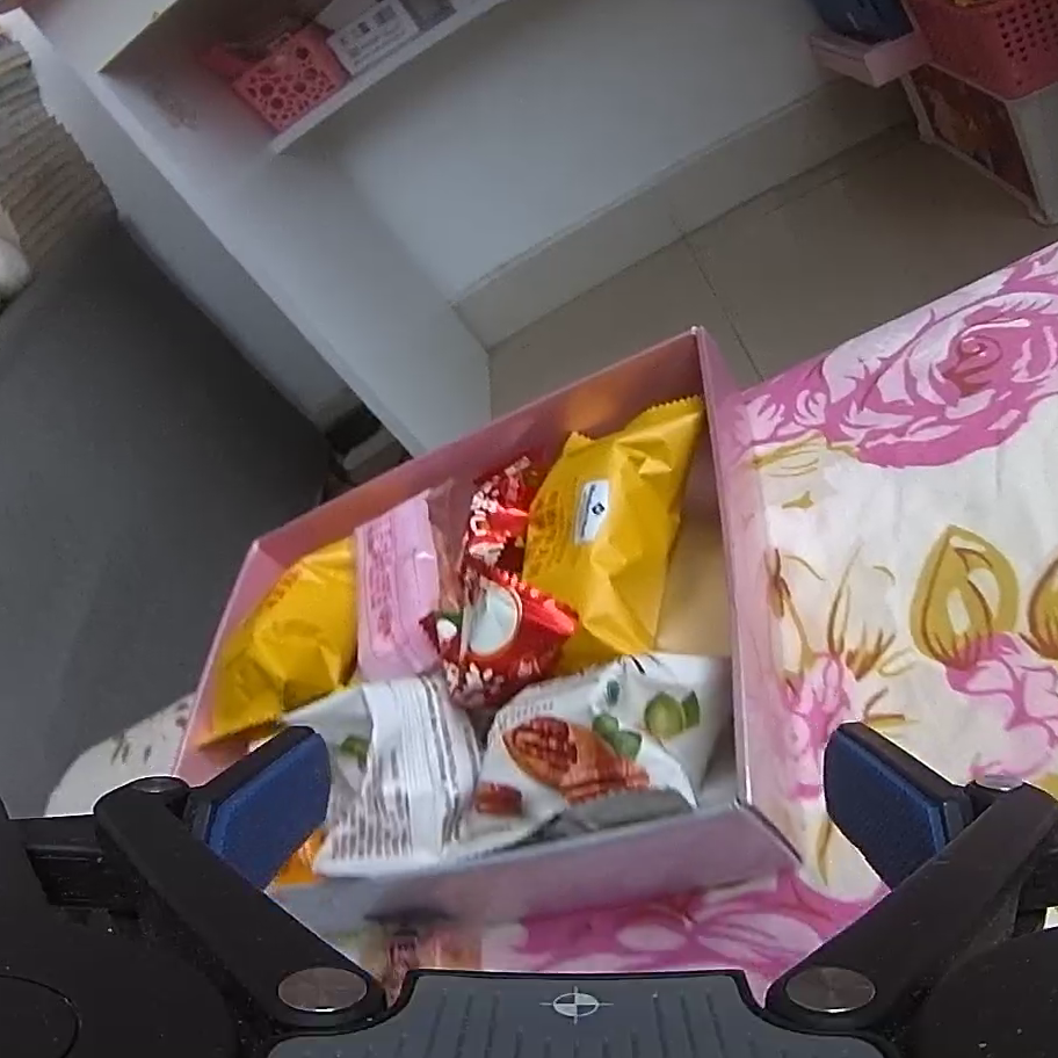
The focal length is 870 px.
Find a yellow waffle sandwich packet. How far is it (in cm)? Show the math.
Pixel: (606, 508)
Edge pixels: (530, 512), (673, 544)
Size in pixels = sqrt((673 - 530)**2 + (544 - 512)**2) = 147 px
Real size ~ 5.2 cm
Depth = focal length * real size / size in pixels = 870 * 5.2 / 147 = 30.8 cm
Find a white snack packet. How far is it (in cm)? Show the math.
Pixel: (611, 744)
Edge pixels: (571, 676), (603, 825)
Size in pixels = sqrt((603 - 571)**2 + (825 - 676)**2) = 152 px
Real size ~ 3.9 cm
Depth = focal length * real size / size in pixels = 870 * 3.9 / 152 = 22.3 cm
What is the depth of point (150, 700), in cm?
68.8
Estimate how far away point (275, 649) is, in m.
0.317
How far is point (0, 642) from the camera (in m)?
0.563
